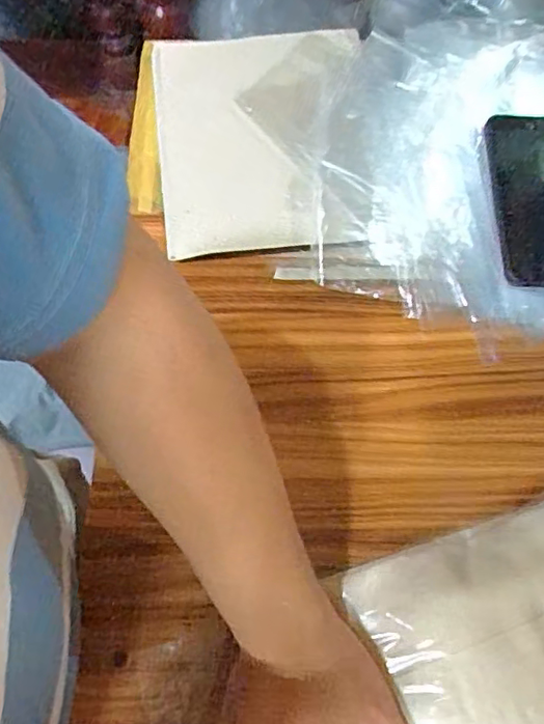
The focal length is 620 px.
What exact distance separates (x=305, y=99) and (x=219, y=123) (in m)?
0.086

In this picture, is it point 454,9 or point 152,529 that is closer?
point 152,529

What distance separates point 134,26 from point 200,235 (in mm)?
1418

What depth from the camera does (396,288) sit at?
0.526 metres

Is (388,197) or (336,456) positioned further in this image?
(388,197)

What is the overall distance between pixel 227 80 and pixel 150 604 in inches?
19.32

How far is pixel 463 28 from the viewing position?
0.623 metres

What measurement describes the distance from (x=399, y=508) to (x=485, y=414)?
0.342 ft

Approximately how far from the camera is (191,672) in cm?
40.7

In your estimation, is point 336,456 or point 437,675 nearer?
point 437,675

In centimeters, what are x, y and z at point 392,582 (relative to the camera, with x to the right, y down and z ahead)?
(8.2, 15.0, 41.3)

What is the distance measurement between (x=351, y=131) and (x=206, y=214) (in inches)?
6.07

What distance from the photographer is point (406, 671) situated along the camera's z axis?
387 millimetres

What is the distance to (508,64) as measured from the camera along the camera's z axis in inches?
23.54

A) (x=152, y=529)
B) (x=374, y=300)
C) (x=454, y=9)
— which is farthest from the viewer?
(x=454, y=9)

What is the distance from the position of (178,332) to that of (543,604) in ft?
0.979

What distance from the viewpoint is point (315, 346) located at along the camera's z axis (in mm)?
513

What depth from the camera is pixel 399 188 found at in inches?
21.53

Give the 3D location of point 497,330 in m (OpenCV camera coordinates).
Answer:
(0.189, -0.026, 0.511)

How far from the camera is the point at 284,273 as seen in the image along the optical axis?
21.37 inches

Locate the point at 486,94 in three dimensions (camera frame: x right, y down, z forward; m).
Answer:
(0.201, -0.250, 0.581)

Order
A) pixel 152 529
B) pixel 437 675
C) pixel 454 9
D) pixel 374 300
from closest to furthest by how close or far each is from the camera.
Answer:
pixel 437 675 → pixel 152 529 → pixel 374 300 → pixel 454 9

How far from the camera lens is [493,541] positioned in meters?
0.418
